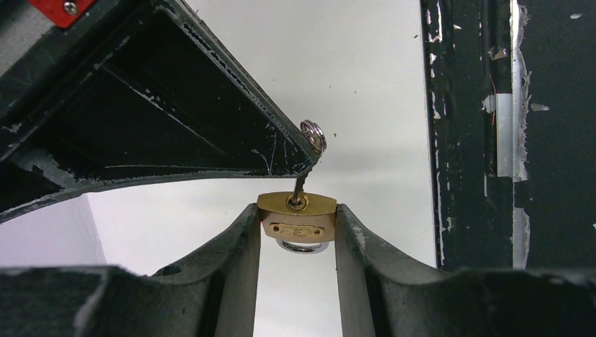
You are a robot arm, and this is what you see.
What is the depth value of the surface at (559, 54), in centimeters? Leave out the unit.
21.8

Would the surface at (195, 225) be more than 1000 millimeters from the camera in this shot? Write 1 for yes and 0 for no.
0

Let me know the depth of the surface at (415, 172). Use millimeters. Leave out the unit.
294

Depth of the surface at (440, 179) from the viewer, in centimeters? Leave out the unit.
28.3

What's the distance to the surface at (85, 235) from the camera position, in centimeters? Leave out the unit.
67.9

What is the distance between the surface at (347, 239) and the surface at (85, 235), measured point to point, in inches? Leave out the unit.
30.7

